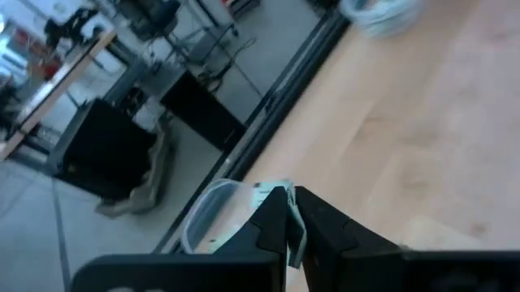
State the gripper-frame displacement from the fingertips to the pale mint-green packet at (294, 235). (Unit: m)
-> 0.001 m to the right, 0.002 m down, 0.024 m back
